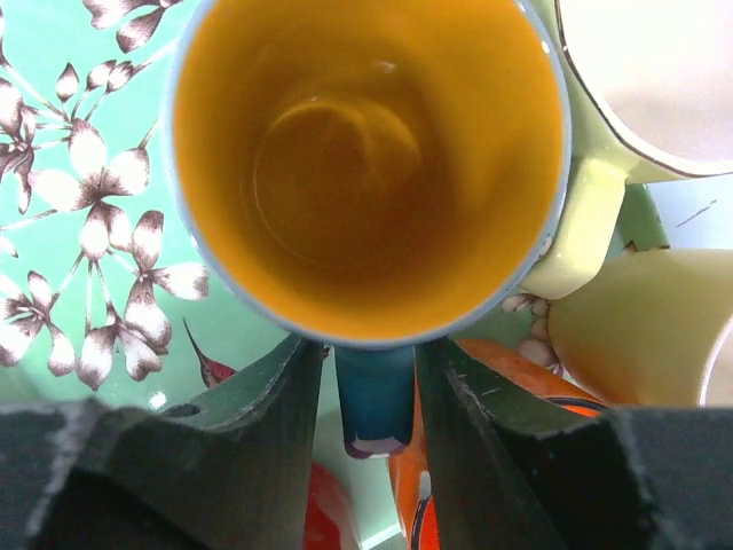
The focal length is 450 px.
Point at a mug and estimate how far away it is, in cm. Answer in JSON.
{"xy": [375, 194], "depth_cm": 18.6}
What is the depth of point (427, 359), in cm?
11.8
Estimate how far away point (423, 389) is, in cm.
12.7
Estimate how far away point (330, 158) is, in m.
0.179
